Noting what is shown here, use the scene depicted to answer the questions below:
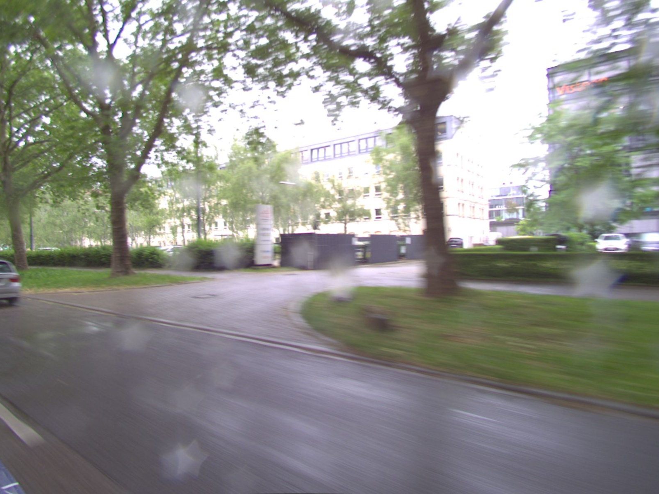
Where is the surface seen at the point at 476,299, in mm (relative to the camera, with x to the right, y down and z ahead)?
(2942, 1019, 8478)

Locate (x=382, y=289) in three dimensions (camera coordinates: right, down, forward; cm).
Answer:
(125, 99, 996)

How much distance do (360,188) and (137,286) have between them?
4316 centimetres

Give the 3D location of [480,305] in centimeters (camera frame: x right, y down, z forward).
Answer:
(287, 108, 804)

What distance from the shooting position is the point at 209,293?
1224 centimetres

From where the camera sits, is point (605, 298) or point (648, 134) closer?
point (605, 298)

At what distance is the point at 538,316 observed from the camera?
280 inches

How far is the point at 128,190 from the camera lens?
709 inches

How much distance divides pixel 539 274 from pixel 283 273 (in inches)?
378

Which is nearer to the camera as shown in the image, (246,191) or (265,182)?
(246,191)

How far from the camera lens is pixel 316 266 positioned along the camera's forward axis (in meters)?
21.3

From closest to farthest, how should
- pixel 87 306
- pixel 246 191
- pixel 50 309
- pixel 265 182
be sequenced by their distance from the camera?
pixel 50 309, pixel 87 306, pixel 246 191, pixel 265 182

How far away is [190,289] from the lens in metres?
13.5

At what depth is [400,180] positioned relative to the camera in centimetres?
3309

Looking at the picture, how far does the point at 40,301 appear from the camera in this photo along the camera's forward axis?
12356 millimetres

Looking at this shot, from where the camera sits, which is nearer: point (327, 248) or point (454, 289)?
point (454, 289)

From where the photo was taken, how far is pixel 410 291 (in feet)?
31.2

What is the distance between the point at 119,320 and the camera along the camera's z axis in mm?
17962

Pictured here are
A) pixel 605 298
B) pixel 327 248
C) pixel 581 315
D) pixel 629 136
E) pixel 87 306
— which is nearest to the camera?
pixel 581 315

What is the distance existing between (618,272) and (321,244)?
1302 centimetres

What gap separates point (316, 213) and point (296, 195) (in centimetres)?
1957

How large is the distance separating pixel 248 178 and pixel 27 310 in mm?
28910

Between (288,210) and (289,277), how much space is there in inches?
914
